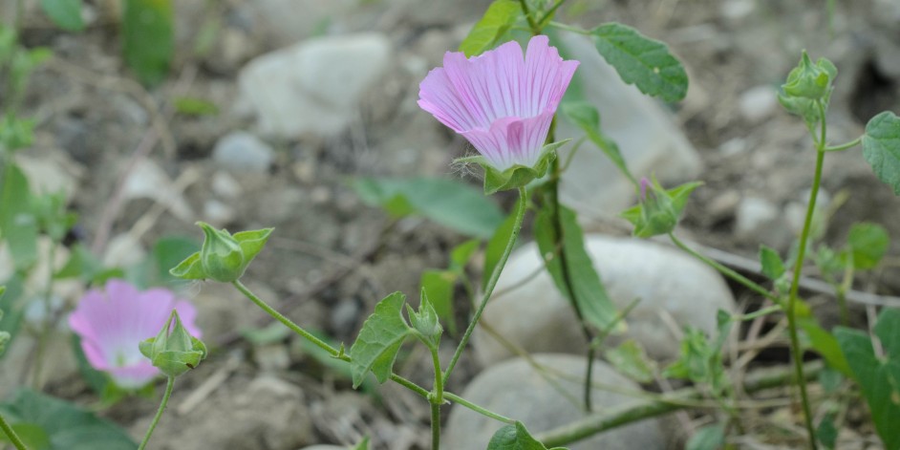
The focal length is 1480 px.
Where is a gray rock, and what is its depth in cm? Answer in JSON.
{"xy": [623, 283], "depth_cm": 46.2}
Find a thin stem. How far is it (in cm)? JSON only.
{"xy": [491, 281], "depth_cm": 29.5}
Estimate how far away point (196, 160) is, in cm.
57.1
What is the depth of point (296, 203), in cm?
54.8
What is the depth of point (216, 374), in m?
0.454
